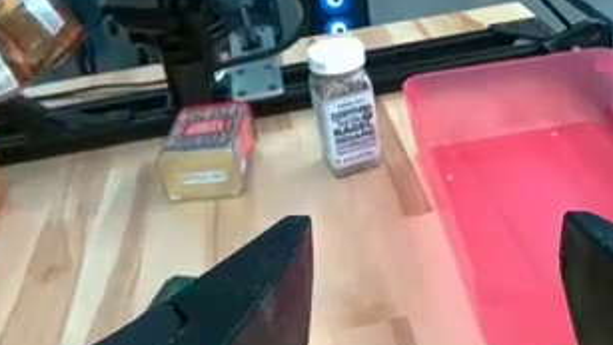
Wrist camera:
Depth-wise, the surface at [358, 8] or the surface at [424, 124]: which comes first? The surface at [424, 124].
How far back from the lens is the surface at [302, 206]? Approximately 54.2 cm.
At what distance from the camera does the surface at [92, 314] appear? Approximately 47.4 cm.
